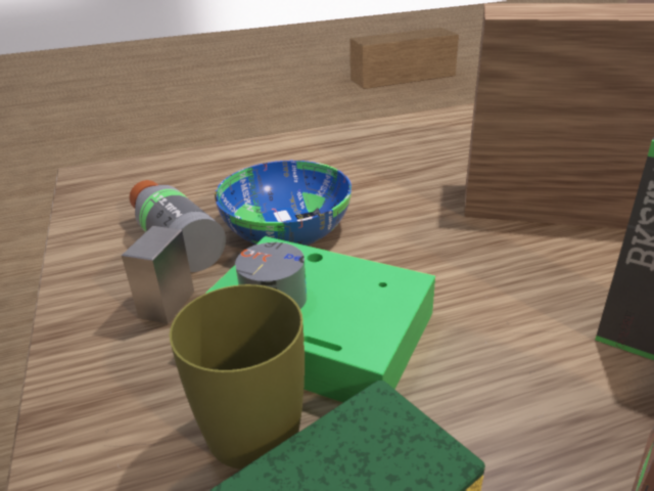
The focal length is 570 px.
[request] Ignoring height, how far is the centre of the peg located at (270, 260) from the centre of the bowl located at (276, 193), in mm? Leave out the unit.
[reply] 140
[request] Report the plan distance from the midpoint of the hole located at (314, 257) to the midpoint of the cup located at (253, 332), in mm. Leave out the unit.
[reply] 126
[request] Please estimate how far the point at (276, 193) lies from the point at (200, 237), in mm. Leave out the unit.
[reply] 113
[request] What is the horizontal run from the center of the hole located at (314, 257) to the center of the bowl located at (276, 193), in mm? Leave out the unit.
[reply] 99
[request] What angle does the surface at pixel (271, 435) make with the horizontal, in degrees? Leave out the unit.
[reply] 84
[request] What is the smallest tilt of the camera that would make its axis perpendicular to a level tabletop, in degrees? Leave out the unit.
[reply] 57
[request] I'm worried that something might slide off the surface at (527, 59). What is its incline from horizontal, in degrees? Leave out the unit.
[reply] 90
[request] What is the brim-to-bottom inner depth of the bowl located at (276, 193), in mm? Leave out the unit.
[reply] 37
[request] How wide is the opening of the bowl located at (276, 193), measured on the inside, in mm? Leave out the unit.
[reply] 111
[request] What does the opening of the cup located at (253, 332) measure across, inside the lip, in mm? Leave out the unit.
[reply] 62
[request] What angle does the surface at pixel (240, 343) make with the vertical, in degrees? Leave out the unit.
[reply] 5
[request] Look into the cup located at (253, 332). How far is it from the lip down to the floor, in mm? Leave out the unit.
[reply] 70
